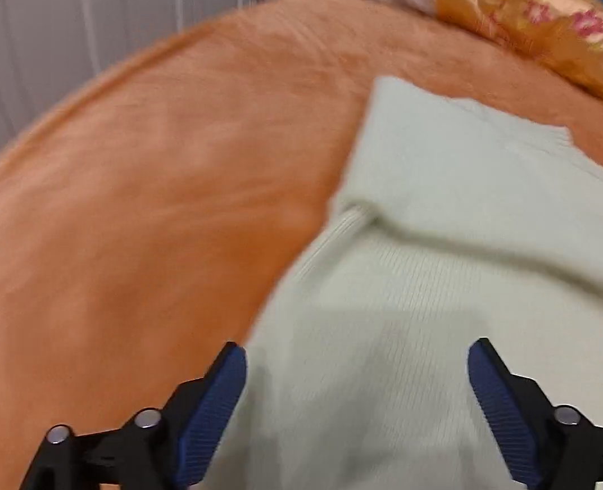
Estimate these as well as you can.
Between pixel <458, 109> and the orange bed near <131, 216>, the one lying at greater depth is pixel <458, 109>.
Measured from the camera, pixel <459, 309> is 14.8 centimeters away.
Of pixel <295, 414> and the cream sweater near <497, 228>, the one nearer the lens is pixel <295, 414>.
From the viewpoint of this photo, pixel <426, 434> is 11.3 centimeters away.
The distance of the cream sweater near <497, 228> from the orange bed near <131, 216> is about 21.8 centimeters.
Comparing pixel <213, 194> with pixel <214, 441>, the nearer to the camera is pixel <214, 441>.
